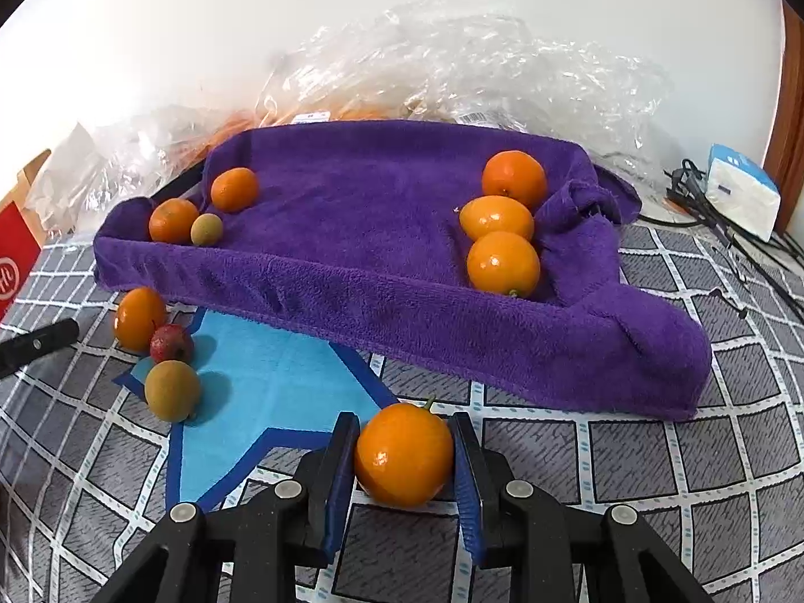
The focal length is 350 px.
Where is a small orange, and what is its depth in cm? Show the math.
Position in the image: (502, 263)
Opposite edges: (468, 256), (540, 270)
Span in pixels = √((540 - 468)² + (270 - 256)²) = 73 px
True span ≈ 3.2 cm
Distance from the camera = focal length · true span / span in pixels = 350 · 3.2 / 73 = 15.3 cm
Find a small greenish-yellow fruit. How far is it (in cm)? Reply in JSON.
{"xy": [173, 384], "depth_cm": 12.3}
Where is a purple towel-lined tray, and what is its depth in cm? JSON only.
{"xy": [350, 250], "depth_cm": 19.3}
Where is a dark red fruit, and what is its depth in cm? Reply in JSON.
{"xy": [169, 343], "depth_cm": 14.1}
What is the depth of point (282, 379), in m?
0.144
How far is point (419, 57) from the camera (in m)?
0.298
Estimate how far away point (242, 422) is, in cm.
13.2
